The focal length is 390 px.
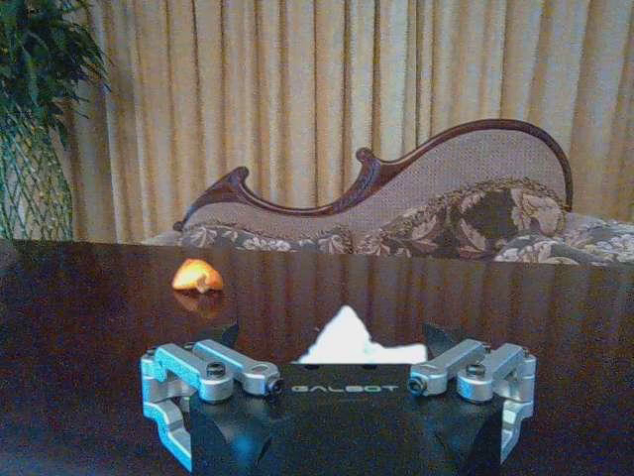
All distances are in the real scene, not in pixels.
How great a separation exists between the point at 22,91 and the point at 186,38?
90.9 cm

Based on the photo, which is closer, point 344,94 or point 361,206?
point 361,206

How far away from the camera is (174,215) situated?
249.1 centimetres

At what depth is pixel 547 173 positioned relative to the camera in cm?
147.1

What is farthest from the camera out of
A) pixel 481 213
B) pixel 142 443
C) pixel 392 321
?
pixel 481 213

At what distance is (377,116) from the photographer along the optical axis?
2075mm

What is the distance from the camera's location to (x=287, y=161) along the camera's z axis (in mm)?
2250

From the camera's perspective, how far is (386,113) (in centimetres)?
205.0

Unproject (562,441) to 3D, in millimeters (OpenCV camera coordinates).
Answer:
(117, 94, 180)

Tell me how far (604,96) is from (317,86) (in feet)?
4.687

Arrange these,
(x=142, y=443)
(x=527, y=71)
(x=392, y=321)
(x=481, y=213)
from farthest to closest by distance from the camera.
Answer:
(x=527, y=71) > (x=481, y=213) > (x=392, y=321) > (x=142, y=443)

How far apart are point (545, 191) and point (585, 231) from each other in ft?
0.579

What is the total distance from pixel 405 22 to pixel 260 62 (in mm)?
802

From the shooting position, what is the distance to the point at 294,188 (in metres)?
2.273

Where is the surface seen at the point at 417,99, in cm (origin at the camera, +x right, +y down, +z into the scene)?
(55.4, -74.9, 205.2)

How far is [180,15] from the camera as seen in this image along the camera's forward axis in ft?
7.218

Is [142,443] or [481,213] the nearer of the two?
[142,443]

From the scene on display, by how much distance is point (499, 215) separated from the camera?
4.244ft

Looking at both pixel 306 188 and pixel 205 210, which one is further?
pixel 306 188

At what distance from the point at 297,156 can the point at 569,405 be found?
6.926ft

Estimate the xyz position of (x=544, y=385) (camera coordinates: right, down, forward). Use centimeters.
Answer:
(13.4, 8.4, 22.4)

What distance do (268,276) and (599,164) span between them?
7.120 feet

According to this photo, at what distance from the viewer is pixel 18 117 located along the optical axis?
69.17 inches
